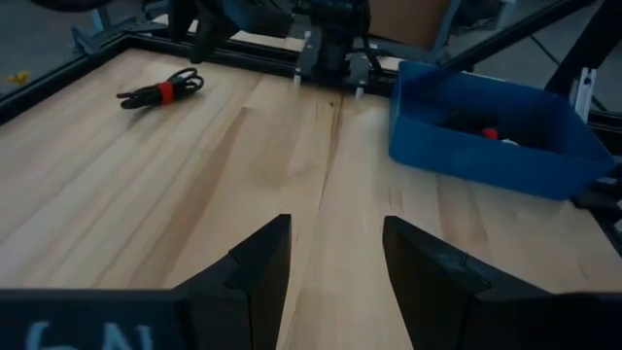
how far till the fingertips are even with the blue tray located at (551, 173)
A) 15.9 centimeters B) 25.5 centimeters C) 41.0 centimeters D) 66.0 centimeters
B
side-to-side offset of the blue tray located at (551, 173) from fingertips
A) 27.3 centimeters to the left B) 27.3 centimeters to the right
B
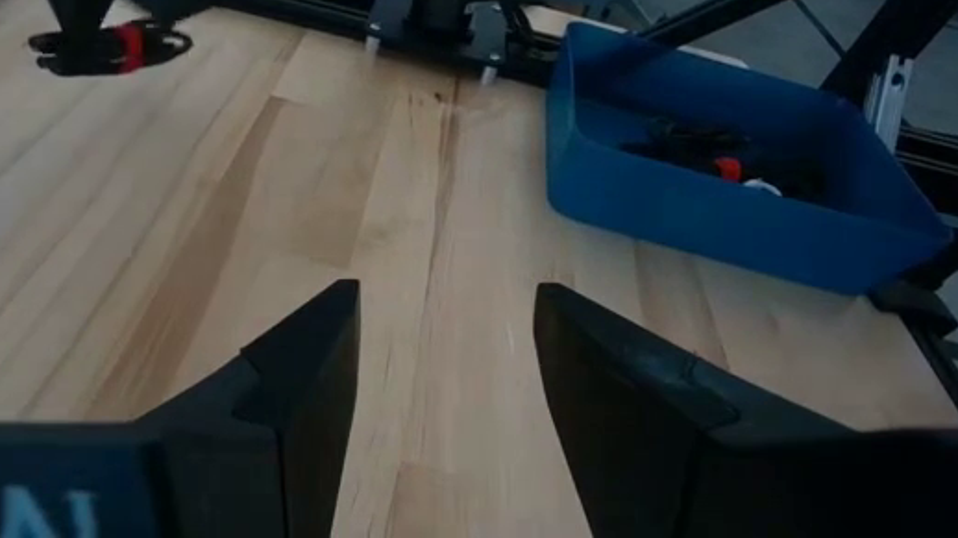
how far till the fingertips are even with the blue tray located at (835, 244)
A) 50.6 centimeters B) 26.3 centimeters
B
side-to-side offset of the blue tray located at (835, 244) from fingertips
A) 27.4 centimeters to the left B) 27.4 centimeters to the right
B
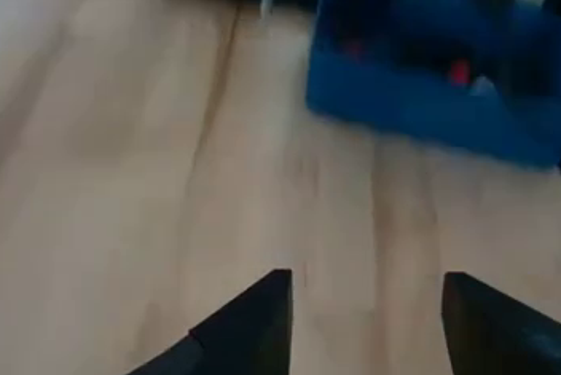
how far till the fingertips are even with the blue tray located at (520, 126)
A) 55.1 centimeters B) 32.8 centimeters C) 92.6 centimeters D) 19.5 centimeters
B
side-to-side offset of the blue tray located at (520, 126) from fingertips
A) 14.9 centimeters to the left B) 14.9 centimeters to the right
B
